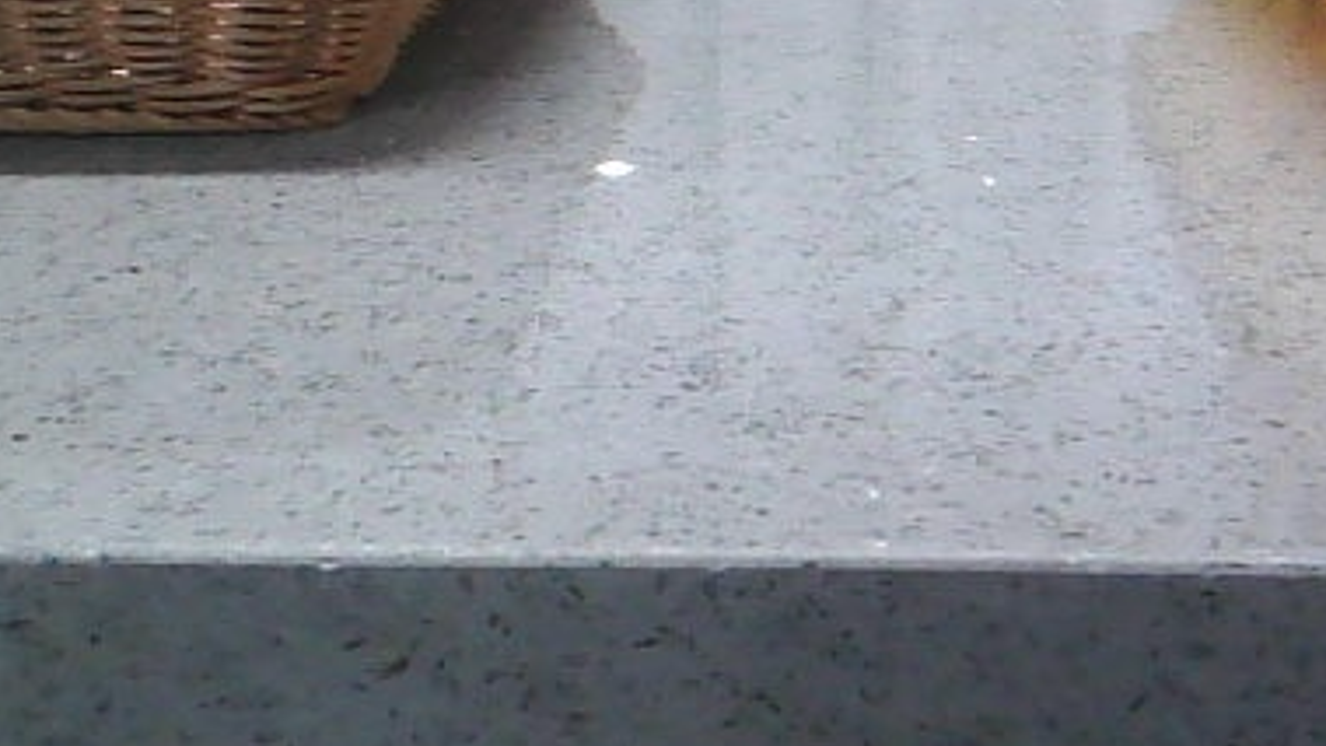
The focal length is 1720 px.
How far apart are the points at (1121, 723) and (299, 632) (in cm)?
12.4
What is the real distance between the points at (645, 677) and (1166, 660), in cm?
7.8
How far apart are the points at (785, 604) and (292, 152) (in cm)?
22.5
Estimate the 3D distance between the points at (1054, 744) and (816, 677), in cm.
3.8
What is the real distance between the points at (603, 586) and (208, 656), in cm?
6.2
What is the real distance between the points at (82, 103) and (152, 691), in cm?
19.5
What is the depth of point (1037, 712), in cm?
25.9
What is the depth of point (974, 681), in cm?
25.8
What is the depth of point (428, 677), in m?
0.259
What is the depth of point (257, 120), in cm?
41.1
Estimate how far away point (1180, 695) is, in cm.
25.7
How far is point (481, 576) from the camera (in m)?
0.252
